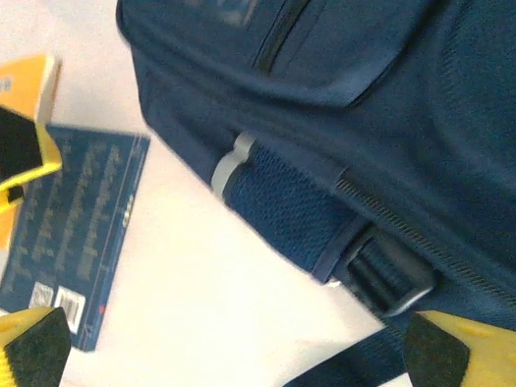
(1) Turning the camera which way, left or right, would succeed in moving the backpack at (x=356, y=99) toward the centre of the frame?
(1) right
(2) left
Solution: 1
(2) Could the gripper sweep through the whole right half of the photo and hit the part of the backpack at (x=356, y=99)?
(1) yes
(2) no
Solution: 1
